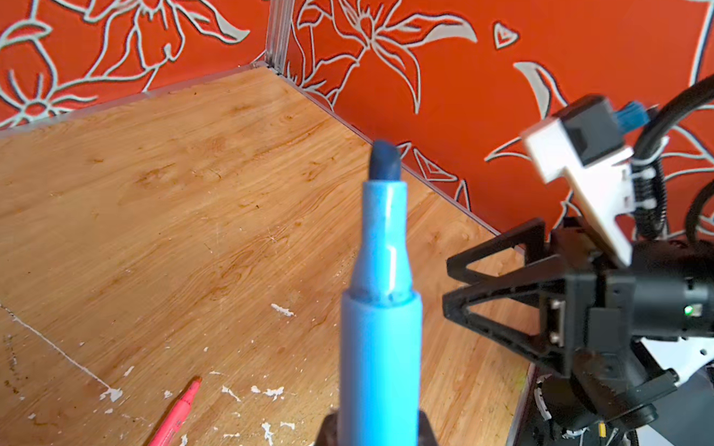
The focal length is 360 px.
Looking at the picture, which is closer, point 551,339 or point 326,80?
point 551,339

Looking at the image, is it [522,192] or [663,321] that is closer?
[663,321]

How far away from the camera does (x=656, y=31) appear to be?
0.479 metres

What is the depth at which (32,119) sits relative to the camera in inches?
21.00

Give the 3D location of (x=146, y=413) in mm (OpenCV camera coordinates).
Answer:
(-192, 163, 336)

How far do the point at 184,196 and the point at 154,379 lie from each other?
0.237m

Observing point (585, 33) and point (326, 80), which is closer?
point (585, 33)

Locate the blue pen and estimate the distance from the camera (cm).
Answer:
(380, 351), 6.2 cm

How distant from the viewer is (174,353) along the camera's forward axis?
376 millimetres

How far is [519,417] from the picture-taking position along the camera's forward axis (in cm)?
44.0

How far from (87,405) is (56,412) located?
2.1cm

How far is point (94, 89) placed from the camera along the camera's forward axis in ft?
1.899

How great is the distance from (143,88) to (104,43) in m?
0.094

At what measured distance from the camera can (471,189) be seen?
29.15 inches

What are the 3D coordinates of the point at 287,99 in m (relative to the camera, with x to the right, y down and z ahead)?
(-0.138, -0.233, 0.737)

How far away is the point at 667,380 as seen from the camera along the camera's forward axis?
334 millimetres

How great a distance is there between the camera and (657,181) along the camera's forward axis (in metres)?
0.203

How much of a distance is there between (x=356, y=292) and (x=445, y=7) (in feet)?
2.200
